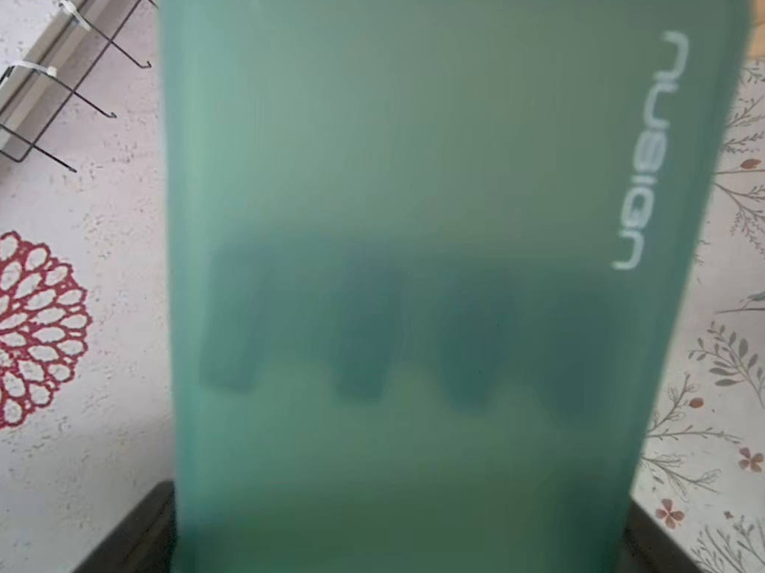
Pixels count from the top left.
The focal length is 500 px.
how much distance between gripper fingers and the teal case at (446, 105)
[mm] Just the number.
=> 73
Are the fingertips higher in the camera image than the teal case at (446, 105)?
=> no
